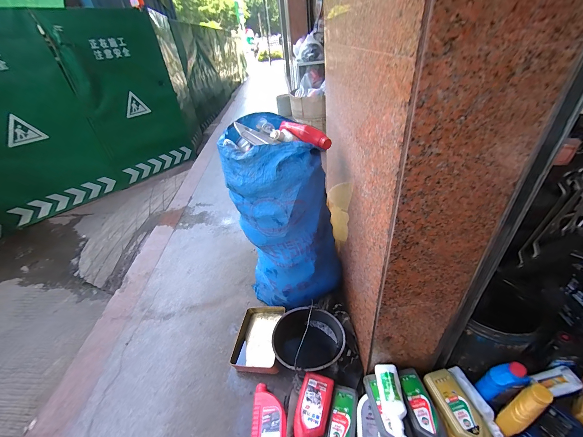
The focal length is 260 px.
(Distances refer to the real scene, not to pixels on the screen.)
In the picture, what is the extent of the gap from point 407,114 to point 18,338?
238.6cm

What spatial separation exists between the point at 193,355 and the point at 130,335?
39.2cm

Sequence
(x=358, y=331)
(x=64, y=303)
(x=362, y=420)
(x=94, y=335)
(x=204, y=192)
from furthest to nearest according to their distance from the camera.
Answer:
(x=204, y=192), (x=64, y=303), (x=94, y=335), (x=358, y=331), (x=362, y=420)

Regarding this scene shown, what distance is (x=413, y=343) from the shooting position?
0.844 metres

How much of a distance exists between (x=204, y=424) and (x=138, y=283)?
0.952m

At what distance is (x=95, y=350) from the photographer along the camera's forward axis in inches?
49.60

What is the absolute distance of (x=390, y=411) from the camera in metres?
0.802

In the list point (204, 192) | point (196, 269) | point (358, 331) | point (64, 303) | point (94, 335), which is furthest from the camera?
point (204, 192)

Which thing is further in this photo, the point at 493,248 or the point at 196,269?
the point at 196,269

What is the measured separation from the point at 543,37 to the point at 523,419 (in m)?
0.990

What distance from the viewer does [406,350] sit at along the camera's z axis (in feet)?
2.849

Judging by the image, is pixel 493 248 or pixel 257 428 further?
pixel 257 428

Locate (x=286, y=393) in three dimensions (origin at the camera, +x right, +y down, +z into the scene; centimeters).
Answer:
(-1.8, 68.9, 101.5)

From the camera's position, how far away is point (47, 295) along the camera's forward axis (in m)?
1.880

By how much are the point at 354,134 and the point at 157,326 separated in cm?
133.0

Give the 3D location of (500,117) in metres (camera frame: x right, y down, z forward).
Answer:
(0.343, -0.167, 0.424)

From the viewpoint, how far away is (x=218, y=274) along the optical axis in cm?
159.5

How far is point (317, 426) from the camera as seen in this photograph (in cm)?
85.9

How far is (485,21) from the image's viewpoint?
347mm

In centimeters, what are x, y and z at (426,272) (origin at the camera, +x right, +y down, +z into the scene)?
(33.7, 13.5, 64.3)

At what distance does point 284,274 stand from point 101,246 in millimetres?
1987

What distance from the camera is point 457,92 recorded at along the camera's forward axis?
0.400 meters

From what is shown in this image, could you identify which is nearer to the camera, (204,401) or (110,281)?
(204,401)
